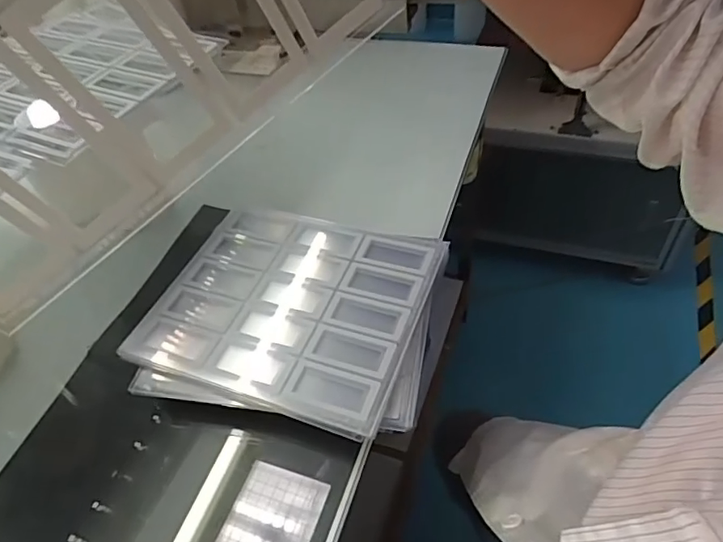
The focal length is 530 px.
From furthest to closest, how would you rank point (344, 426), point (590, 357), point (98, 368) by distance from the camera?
point (590, 357) > point (98, 368) > point (344, 426)

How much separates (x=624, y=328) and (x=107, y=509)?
1372 millimetres

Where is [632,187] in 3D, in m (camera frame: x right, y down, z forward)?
(0.743, -0.229, 1.452)

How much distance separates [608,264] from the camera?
5.149ft

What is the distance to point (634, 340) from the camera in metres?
1.510

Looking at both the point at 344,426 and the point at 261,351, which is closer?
the point at 344,426

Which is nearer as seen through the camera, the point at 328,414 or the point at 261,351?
the point at 328,414

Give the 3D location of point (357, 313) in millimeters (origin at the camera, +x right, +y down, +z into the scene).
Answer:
(-4, 43, 532)

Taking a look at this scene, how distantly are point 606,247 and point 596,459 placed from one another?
1163 mm

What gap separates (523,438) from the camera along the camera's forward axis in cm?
60.5

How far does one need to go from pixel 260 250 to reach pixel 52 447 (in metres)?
0.416

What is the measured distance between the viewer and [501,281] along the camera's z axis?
5.001ft

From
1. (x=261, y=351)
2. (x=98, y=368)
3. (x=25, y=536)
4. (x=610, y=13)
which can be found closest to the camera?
(x=610, y=13)

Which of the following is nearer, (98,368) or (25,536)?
(25,536)

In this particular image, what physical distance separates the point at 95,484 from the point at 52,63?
698 mm

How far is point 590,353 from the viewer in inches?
59.04

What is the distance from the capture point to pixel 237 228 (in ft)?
2.099

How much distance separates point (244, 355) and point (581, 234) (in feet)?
4.242

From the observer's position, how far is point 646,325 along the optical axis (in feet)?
4.982

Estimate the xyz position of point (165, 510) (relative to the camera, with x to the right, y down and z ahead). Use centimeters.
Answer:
(-26.5, 32.4, 71.6)

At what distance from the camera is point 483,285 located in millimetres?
1500

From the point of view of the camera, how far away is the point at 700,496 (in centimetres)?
26.5

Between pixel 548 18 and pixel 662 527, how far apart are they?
26.2cm
